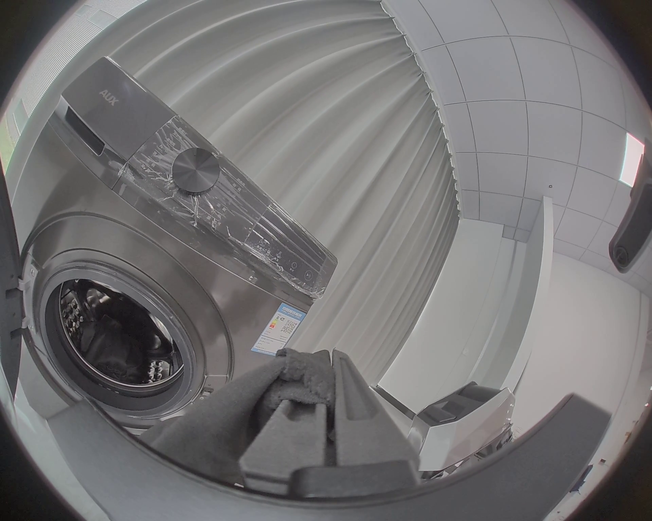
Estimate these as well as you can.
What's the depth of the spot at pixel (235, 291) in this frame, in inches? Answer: ~9.7 in
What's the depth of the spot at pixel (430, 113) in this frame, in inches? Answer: ~46.4 in
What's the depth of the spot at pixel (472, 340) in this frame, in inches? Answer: ~63.5 in
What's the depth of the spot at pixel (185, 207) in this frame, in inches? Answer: ~6.9 in
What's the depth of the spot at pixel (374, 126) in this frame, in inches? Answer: ~32.5 in
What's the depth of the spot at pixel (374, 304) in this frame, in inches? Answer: ~50.4 in
